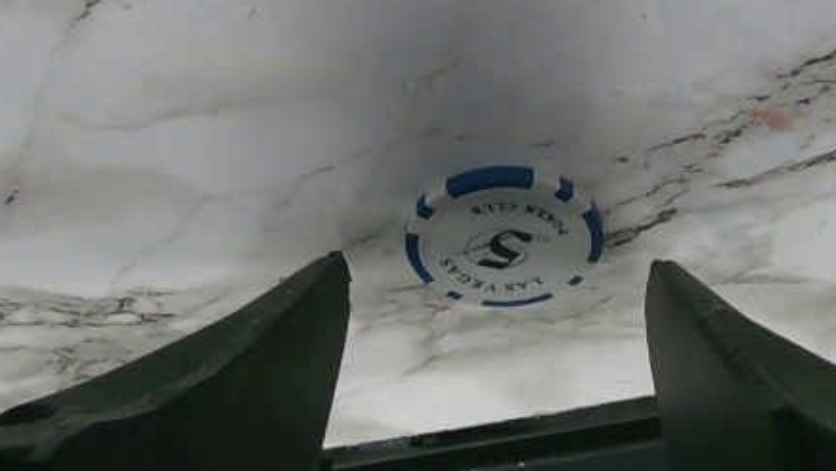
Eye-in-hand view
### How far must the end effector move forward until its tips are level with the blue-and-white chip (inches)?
Roughly 0.3 in.

